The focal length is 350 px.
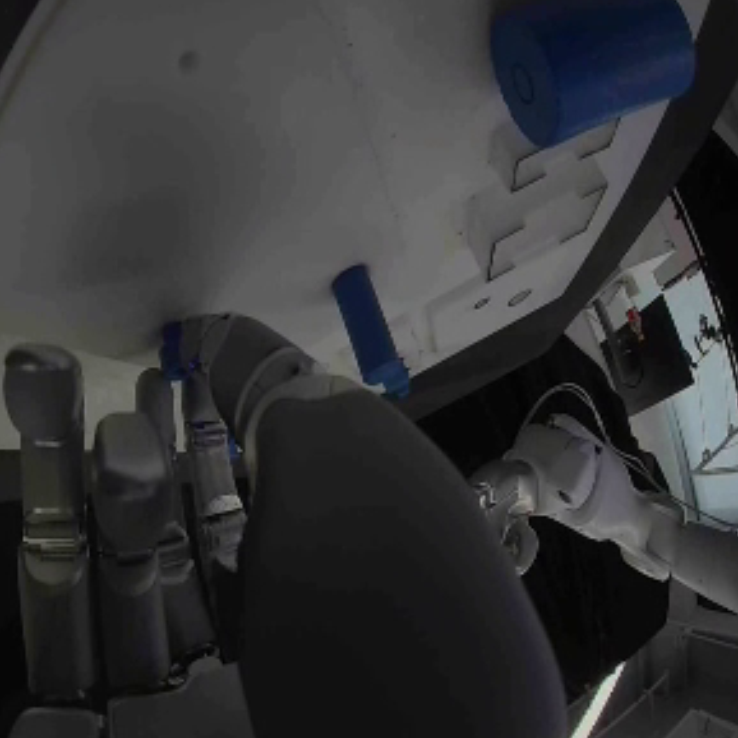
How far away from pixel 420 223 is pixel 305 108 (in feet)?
0.300

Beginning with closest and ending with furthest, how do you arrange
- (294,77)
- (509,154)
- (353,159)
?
1. (294,77)
2. (353,159)
3. (509,154)

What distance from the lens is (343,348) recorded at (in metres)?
0.221

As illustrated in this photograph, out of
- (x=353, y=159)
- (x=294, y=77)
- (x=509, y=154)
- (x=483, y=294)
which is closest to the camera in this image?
(x=294, y=77)

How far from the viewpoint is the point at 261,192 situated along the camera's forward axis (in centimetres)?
8.5

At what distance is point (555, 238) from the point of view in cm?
17.9

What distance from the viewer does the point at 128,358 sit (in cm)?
10.6

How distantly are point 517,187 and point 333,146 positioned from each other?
87 millimetres

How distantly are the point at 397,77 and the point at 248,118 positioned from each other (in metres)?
0.047

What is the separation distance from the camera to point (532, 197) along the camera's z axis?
0.145 metres

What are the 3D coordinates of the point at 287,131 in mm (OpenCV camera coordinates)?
(-17, -46, 75)

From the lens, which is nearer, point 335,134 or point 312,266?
point 335,134

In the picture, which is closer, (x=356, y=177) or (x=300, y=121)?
(x=300, y=121)

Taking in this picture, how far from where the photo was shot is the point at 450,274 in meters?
0.214

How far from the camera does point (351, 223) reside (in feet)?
0.379

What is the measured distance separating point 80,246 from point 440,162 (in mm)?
121

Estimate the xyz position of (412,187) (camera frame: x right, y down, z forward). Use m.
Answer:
(0.019, -0.057, 0.134)

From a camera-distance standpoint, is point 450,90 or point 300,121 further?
point 450,90

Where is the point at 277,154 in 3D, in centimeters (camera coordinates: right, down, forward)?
(-2.0, -4.3, 7.9)

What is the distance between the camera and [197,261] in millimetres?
91

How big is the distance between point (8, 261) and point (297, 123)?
71 millimetres

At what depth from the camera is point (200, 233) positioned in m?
0.084

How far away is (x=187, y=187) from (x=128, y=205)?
1.4 cm
